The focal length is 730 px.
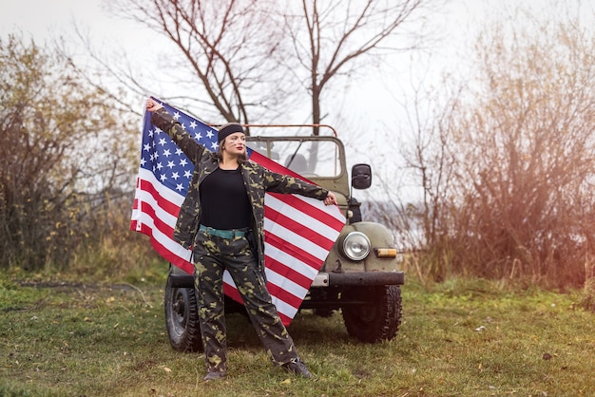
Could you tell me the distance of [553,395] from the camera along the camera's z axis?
4840 mm

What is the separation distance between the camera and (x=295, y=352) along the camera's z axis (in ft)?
17.5

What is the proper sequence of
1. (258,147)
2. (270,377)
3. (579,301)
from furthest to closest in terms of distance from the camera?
(579,301) > (258,147) > (270,377)

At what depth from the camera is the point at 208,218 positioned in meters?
5.26

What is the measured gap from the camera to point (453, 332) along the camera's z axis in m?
7.42

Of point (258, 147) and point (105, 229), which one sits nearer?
point (258, 147)

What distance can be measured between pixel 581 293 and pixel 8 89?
979 centimetres

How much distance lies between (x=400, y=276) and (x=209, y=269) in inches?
69.9

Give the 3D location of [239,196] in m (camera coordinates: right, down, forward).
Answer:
(-0.42, -0.02, 5.25)

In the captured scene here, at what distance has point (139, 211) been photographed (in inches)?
254

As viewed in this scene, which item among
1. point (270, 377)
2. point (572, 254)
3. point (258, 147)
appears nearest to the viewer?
point (270, 377)

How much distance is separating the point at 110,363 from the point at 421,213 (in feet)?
22.8

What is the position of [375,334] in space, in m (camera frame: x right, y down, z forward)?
(0.71, 1.24, 6.68)

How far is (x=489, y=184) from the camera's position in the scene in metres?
11.2

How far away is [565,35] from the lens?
11578 millimetres

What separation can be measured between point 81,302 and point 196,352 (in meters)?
3.71

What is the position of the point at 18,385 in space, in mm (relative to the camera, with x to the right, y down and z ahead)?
(-1810, 1212, 4766)

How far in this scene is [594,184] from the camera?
1045cm

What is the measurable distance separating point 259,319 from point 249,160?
1.34m

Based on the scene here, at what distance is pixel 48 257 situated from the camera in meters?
12.8

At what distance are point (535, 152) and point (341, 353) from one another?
6.17 metres

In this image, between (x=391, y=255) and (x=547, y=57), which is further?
(x=547, y=57)

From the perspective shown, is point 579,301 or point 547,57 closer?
point 579,301
